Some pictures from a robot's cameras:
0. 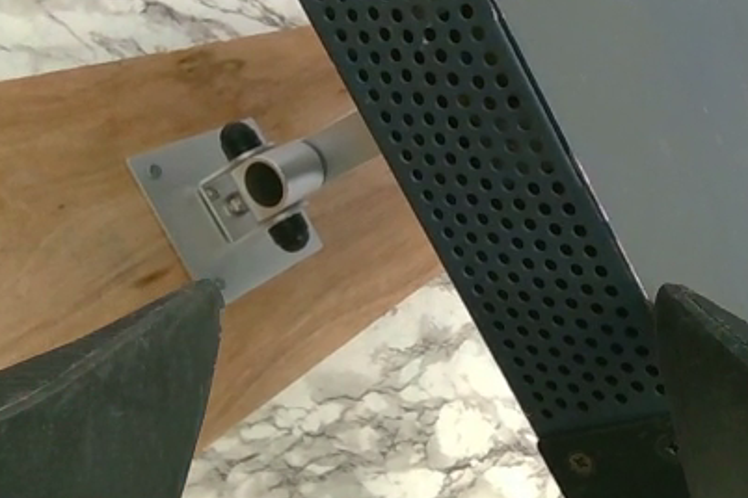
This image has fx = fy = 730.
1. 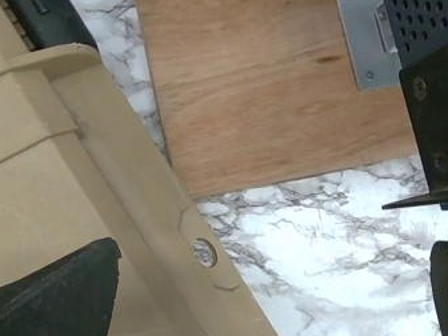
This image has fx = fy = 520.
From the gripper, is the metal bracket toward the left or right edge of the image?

right

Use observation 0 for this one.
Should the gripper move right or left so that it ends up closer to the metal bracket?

left

